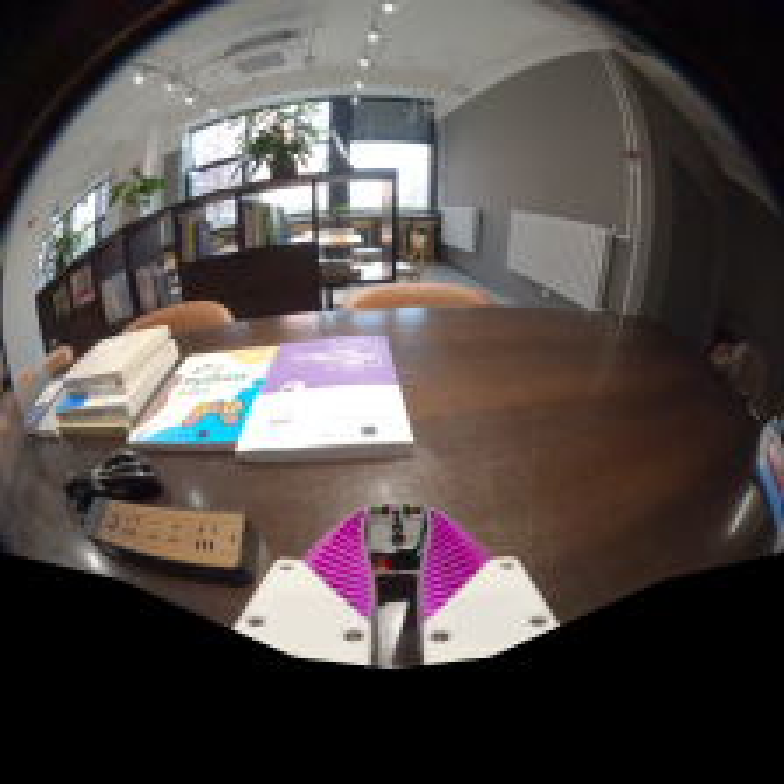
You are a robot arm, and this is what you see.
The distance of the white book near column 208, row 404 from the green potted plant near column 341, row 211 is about 5.297 m.
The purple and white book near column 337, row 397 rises 0.018 m from the work surface.
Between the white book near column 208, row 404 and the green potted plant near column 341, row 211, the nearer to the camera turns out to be the white book.
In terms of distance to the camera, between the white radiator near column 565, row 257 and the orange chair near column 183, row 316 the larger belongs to the white radiator.
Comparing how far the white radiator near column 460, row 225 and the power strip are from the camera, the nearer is the power strip.
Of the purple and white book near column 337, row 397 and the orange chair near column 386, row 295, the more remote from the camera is the orange chair.
